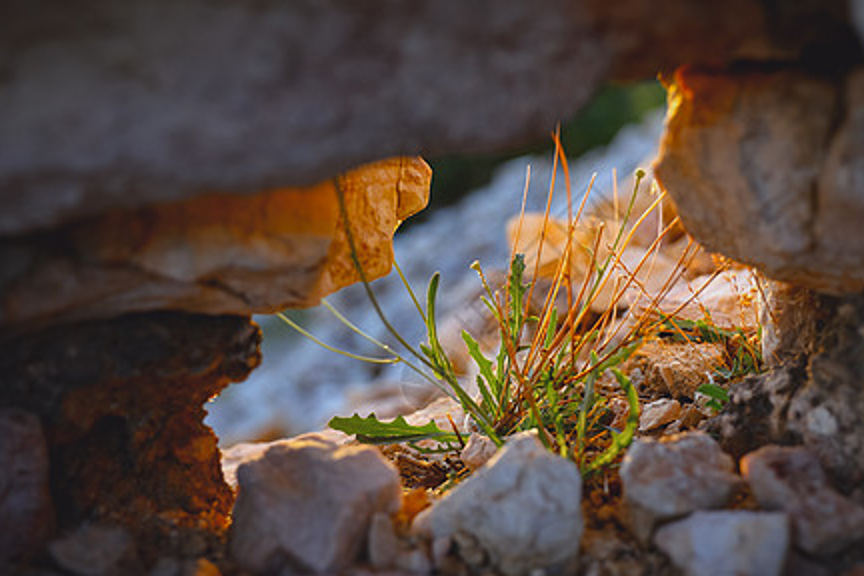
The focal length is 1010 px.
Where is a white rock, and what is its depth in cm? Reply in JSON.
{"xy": [311, 505], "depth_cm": 51.8}
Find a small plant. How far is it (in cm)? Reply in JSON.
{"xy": [543, 343], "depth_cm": 68.7}
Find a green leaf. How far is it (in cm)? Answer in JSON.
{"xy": [389, 431], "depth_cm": 65.5}
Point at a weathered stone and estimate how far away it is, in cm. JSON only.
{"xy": [813, 181], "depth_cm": 49.6}
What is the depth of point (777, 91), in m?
0.504
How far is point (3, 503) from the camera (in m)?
0.504
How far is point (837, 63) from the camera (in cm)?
50.2
